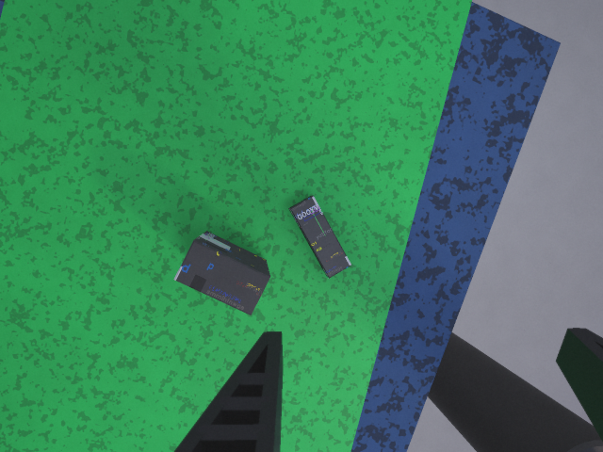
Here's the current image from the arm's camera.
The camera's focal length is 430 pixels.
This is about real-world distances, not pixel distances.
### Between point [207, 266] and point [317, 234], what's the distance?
About 9.0cm.

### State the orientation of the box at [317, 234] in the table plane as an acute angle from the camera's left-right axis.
About 61 deg.

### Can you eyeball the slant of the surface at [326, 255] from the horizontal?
About 0 deg.

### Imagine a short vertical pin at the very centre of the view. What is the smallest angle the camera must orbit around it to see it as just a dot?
About 8 deg.

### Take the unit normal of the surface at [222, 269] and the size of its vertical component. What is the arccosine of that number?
About 0 deg.

